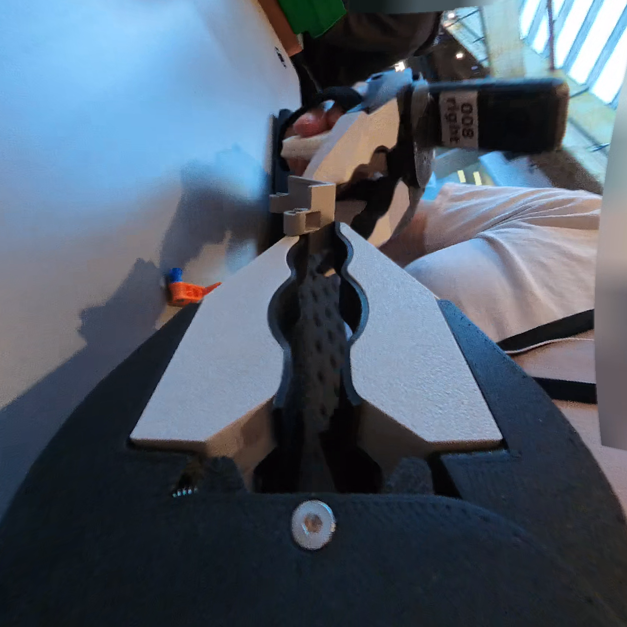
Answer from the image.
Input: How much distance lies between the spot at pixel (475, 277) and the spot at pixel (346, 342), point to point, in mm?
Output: Roughly 131 millimeters
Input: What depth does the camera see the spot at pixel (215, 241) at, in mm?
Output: Roughly 222 millimeters
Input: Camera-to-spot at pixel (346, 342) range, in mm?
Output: Roughly 316 millimeters
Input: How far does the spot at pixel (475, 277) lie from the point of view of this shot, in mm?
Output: Roughly 331 millimeters
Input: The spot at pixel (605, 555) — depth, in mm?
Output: Roughly 54 millimeters
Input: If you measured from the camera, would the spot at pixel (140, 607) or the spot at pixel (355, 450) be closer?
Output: The spot at pixel (140, 607)
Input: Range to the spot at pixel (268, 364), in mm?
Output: Roughly 81 millimeters
